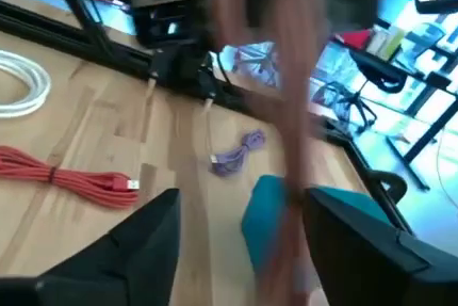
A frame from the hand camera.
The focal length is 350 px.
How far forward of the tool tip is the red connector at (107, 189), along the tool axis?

Roughly 22.8cm.

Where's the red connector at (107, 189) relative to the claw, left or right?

Left.

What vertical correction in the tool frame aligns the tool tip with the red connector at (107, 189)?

Down: 11.9cm.

